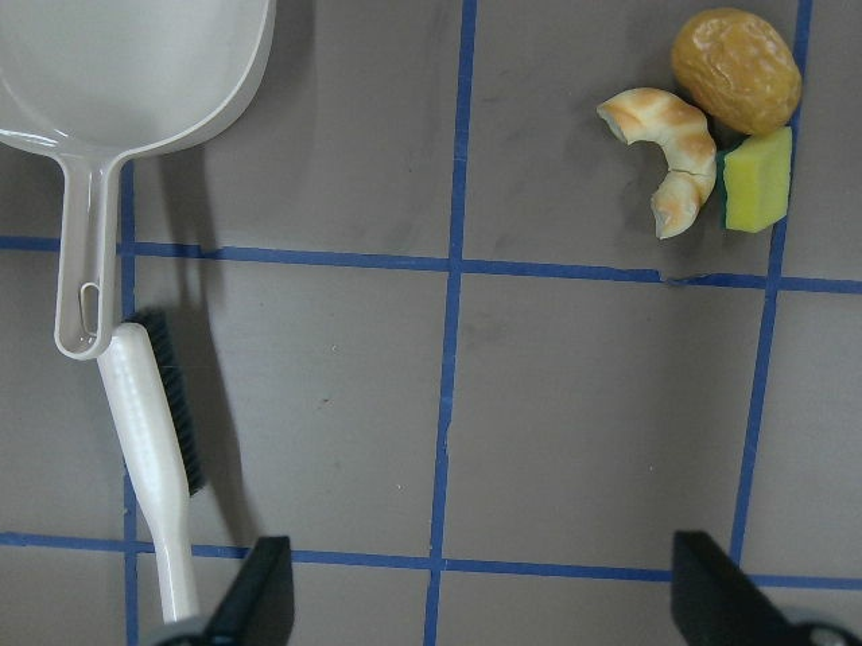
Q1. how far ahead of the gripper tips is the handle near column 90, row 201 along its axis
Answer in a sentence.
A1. Along the gripper's pointing direction, the handle near column 90, row 201 lies ahead of the fingertips by 24.3 cm.

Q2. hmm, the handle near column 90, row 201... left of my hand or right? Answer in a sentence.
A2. With the gripper as reference, the handle near column 90, row 201 sits to the left.

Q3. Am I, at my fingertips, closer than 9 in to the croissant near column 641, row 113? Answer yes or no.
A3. No.

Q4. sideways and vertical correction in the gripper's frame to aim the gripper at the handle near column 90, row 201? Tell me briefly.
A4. Move 23.0 cm to the left and 11.1 cm up.

